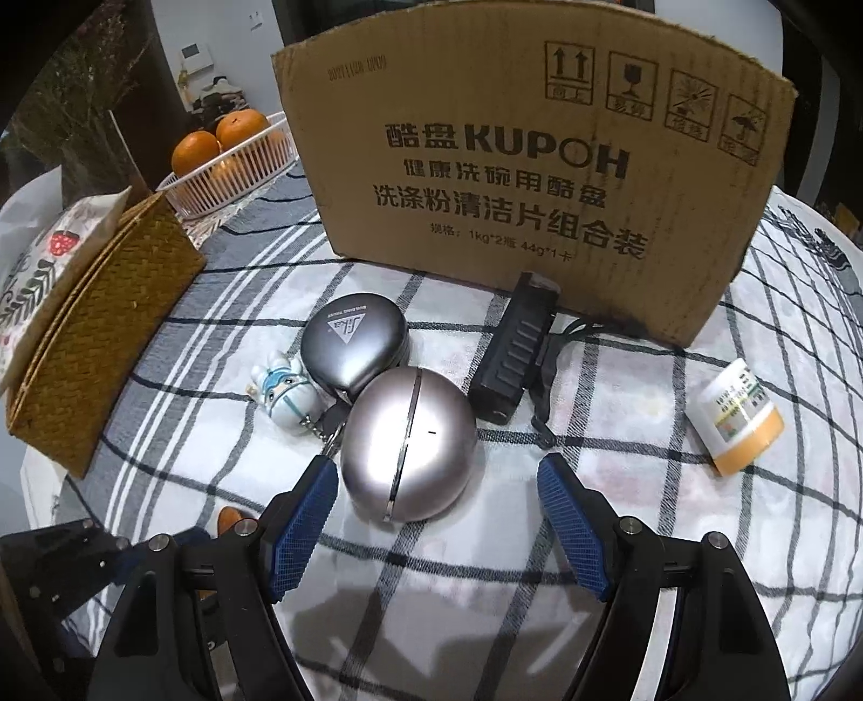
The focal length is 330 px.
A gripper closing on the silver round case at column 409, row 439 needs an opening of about 1.9 in.
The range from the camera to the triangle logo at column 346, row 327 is 5.8 in.
